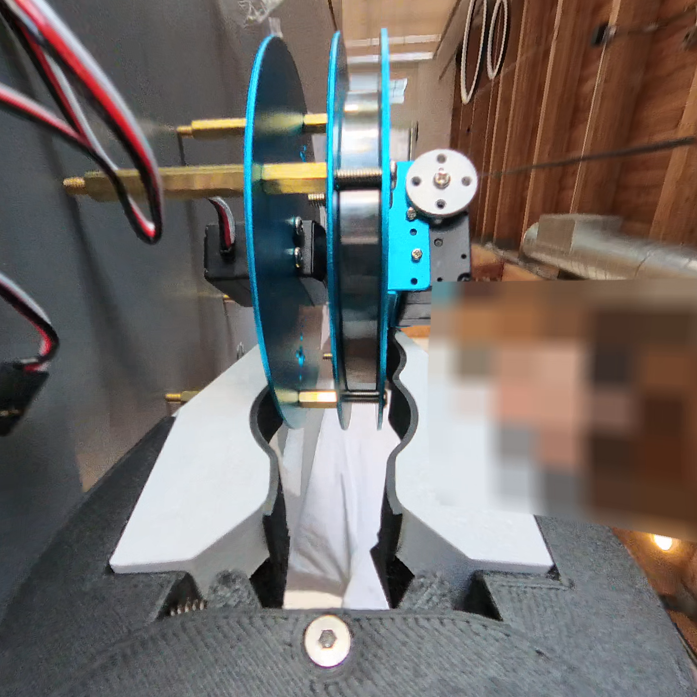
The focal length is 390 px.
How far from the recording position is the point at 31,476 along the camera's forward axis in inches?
3.11

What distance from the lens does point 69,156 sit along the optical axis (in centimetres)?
9.3

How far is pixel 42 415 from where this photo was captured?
82mm

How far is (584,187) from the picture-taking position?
370.5 centimetres

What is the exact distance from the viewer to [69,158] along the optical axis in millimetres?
93

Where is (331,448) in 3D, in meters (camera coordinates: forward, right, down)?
(0.522, -0.026, 0.139)

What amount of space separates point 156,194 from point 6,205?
27mm

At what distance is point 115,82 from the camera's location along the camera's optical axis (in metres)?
0.111

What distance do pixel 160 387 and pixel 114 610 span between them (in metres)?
0.085

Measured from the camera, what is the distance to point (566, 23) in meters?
4.282

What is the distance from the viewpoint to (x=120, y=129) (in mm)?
75

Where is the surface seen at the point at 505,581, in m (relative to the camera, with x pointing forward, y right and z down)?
(0.059, 0.024, 0.037)

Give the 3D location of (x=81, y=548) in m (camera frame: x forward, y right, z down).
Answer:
(0.062, -0.045, 0.034)

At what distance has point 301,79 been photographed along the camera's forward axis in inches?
15.73

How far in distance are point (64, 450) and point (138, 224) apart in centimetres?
6.0

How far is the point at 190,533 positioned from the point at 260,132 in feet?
0.268
